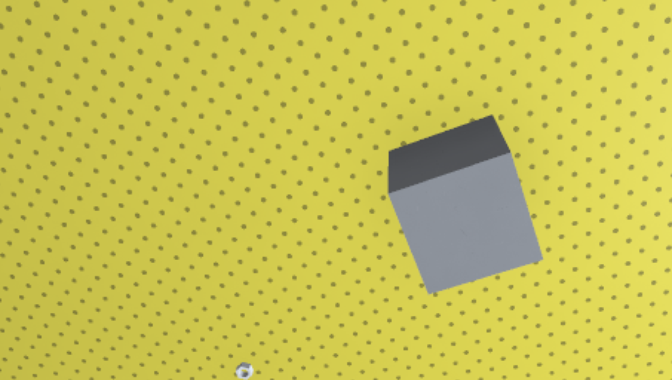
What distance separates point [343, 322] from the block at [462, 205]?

around 13.9 cm

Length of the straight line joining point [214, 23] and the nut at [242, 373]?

around 22.4 cm

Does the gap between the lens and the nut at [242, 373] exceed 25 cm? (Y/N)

Y

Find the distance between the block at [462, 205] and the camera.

around 30.4 cm

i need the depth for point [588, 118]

around 34.3 cm

